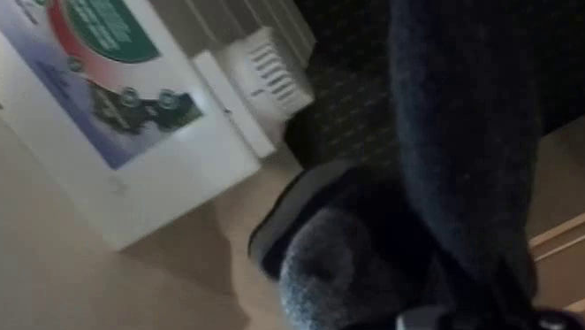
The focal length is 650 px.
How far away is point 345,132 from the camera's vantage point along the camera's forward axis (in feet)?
3.596

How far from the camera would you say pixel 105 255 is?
443 millimetres

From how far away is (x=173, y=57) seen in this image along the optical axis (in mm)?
410

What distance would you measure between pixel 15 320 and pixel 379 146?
2.686ft

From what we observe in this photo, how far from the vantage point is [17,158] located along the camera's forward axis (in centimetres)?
42.3

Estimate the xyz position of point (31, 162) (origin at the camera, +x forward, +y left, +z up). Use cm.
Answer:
(43.4, 16.5, 0.1)

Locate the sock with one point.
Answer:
(464, 95)

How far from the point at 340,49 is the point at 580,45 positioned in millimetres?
369

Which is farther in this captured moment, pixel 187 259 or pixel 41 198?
pixel 187 259

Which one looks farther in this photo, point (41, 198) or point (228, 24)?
point (228, 24)

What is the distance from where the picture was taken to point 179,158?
0.431 m

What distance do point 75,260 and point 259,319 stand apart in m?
0.211

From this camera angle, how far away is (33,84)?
0.427 m

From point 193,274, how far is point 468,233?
0.410m

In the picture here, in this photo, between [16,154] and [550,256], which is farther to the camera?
[550,256]

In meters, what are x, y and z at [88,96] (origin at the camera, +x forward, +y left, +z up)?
(0.425, 0.126, 0.041)

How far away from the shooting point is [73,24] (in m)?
0.411

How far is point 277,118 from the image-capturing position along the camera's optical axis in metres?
0.434
